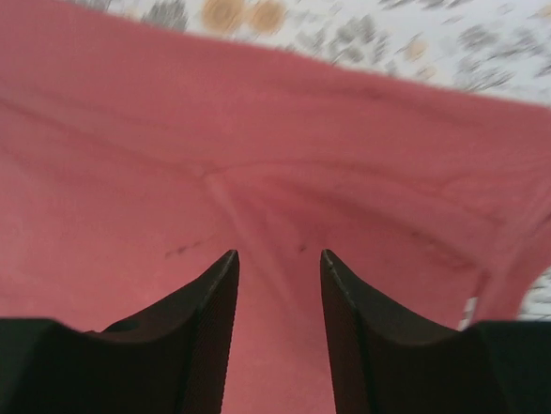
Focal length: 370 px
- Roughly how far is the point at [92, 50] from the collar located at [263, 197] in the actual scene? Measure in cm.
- 22.6 cm
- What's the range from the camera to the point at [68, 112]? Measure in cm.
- 36.0 cm
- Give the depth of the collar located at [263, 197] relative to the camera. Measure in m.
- 0.292 m
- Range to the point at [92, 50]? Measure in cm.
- 35.3 cm
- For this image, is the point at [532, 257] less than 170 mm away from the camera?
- No
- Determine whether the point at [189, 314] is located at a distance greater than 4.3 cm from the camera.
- Yes
